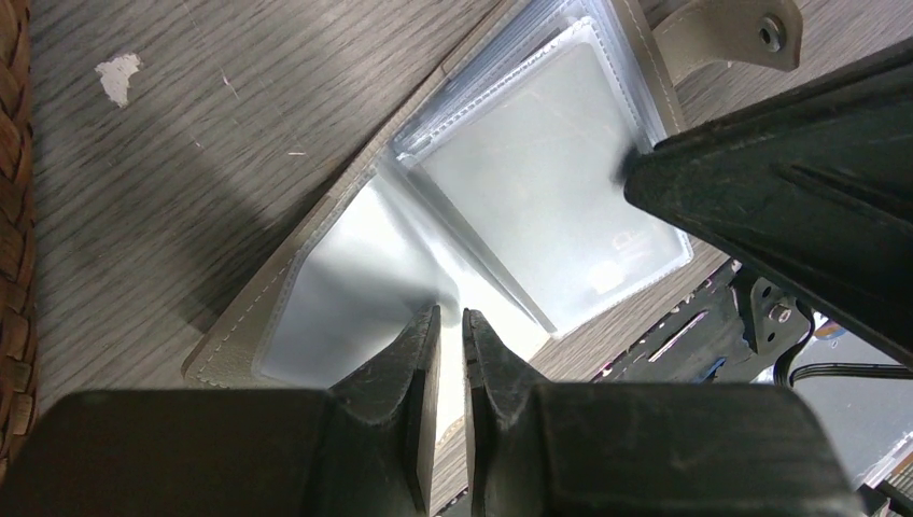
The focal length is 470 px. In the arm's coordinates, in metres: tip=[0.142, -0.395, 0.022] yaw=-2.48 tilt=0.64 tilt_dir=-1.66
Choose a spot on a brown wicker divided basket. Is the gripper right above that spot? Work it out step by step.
Brown wicker divided basket: at (11, 250)
Going straight down, the gripper lands at: (439, 307)
Gap right in the image ~ -0.092 m
Gap up in the image ~ 0.046 m
Image right, in the arm's axes = (cos(yaw), sin(yaw)) = (cos(-2.48), sin(-2.48)) = (-0.789, -0.614)
Image up, in the arm's axes = (-sin(yaw), cos(yaw)) = (0.614, -0.789)
Move = gap right * image right + gap up * image up = -0.092 * (-0.789, -0.614) + 0.046 * (0.614, -0.789) = (0.101, 0.020) m
Goal = tip + move = (0.142, -0.395) + (0.101, 0.020) = (0.243, -0.375) m
Distance to move = sqrt(0.101**2 + 0.020**2) = 0.103 m
Lined up (within 0.02 m)? 0.103 >= 0.02, so no
